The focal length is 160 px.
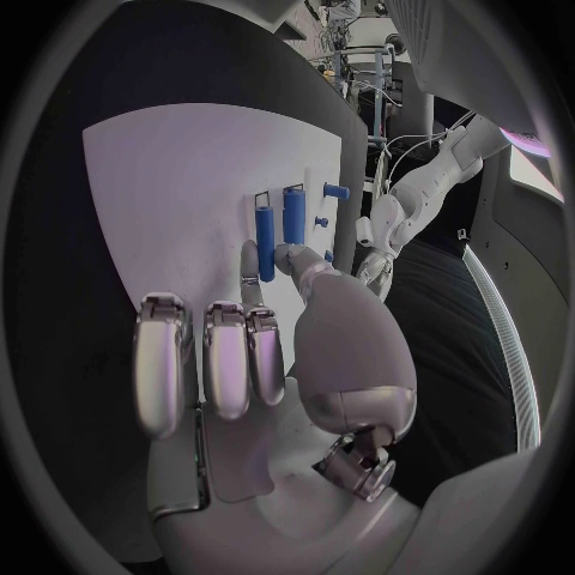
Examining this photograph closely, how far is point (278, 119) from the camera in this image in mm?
141

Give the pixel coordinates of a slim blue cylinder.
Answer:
(264, 225)

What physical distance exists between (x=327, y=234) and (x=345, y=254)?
0.728 ft

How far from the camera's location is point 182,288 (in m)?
0.111

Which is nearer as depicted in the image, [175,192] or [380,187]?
[175,192]

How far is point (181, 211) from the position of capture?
95 millimetres

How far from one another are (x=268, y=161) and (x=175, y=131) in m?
0.096

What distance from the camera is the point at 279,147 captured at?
0.504 ft

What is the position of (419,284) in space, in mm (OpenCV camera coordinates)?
(1355, -20, 1263)

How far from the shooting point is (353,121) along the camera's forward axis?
32.9 cm

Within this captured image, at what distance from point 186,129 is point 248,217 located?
0.276ft

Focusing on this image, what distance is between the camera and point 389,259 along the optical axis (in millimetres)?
339

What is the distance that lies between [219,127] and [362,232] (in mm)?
331

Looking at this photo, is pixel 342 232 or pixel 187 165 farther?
pixel 342 232

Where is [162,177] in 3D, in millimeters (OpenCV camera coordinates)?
(-78, -56, 77)

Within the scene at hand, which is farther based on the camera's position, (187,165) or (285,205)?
(285,205)

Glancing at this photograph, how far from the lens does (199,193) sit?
0.336 feet

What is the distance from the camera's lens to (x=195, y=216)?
105 mm
